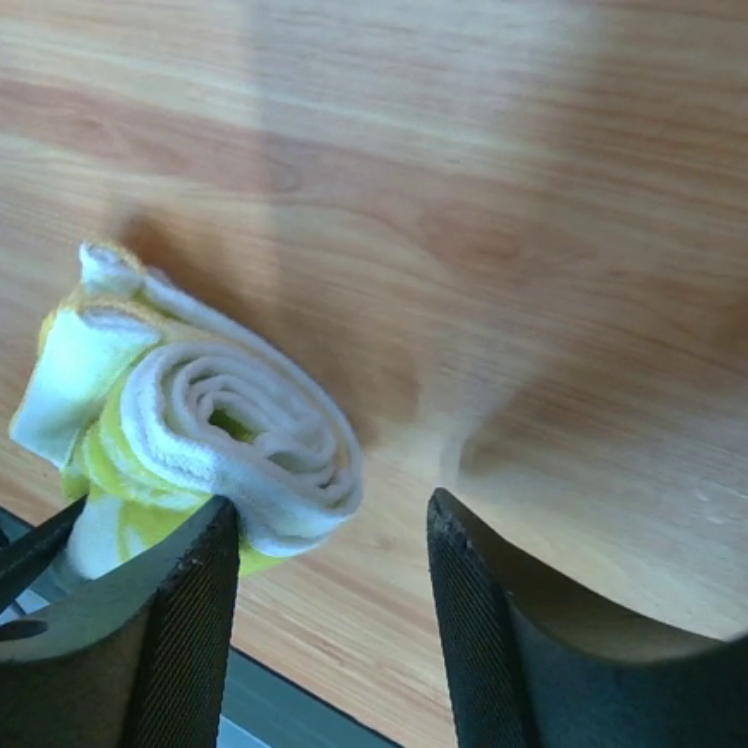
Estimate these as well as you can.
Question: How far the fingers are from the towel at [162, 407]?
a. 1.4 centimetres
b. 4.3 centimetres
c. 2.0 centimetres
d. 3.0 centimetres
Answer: b.

